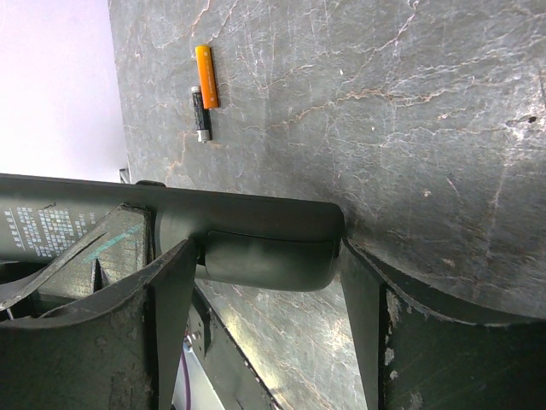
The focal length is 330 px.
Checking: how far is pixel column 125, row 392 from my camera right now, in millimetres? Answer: 74 millimetres
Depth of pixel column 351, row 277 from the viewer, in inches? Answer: 4.9 inches
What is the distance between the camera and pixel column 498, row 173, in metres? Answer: 0.100 metres
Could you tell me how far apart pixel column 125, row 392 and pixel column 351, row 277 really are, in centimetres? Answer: 8.1 centimetres
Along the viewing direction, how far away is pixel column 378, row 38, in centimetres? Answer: 12.4 centimetres
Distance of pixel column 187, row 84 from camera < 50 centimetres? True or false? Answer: true
